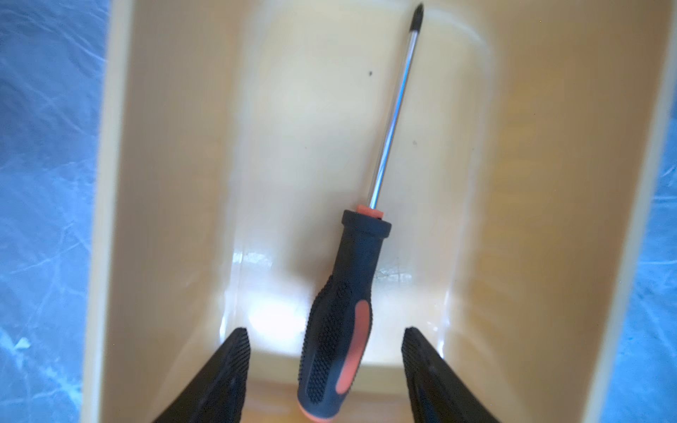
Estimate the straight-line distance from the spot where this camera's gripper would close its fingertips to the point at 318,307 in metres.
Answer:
0.025

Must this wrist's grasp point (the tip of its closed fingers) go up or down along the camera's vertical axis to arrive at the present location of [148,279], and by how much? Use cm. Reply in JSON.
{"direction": "up", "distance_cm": 2.6}

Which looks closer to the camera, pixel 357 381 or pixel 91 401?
pixel 91 401

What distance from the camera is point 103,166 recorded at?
6.7 centimetres

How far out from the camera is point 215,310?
132 mm

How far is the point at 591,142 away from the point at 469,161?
52 millimetres

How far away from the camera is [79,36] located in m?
0.124

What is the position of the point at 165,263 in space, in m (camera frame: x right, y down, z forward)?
(-0.065, 0.021, 0.093)

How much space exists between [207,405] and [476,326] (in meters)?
0.129

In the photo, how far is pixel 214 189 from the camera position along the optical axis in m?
0.119

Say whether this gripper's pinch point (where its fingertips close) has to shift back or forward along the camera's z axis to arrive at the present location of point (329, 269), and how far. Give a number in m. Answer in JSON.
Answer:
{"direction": "forward", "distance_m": 0.043}

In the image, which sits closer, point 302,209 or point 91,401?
point 91,401

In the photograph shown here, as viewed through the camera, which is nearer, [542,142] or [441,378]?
[441,378]

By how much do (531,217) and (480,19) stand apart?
0.324ft

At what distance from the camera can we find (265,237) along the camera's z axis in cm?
13.3

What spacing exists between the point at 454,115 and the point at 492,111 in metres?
0.020

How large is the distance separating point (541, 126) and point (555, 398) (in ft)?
0.343

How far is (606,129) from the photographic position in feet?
0.279

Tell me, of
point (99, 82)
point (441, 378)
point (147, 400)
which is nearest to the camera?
point (441, 378)

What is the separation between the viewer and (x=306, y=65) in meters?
0.127

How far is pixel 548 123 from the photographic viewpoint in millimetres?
106

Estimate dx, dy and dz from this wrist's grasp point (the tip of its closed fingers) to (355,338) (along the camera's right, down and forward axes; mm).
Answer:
(12, 8, 17)

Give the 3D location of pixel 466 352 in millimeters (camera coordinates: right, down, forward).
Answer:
(75, 76, 132)

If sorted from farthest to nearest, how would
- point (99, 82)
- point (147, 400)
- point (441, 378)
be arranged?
point (99, 82) → point (147, 400) → point (441, 378)

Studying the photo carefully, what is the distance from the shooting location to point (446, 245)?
0.463 ft

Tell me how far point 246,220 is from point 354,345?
0.269ft

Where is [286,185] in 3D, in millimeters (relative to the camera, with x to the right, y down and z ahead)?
(-25, -11, 132)
